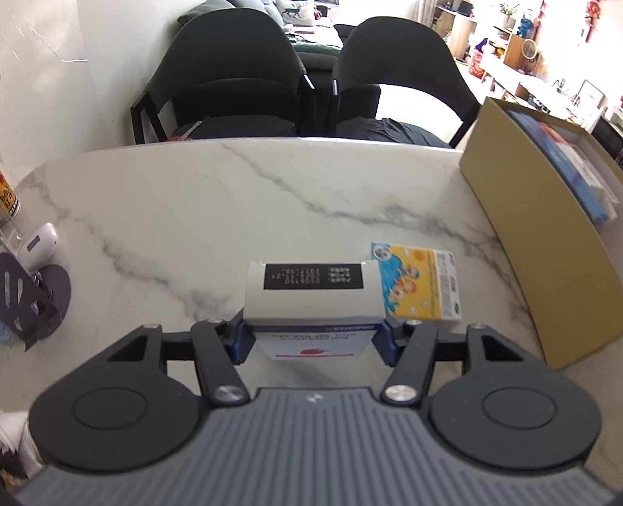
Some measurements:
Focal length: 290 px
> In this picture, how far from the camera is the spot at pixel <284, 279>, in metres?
~0.119 metres
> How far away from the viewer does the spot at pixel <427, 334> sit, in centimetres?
~9.2 centimetres
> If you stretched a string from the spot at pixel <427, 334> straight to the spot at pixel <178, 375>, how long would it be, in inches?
~7.1 inches
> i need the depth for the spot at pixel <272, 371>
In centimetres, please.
~19.9 centimetres
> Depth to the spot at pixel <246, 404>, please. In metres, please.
~0.059 metres
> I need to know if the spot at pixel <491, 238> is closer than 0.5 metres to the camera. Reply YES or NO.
YES
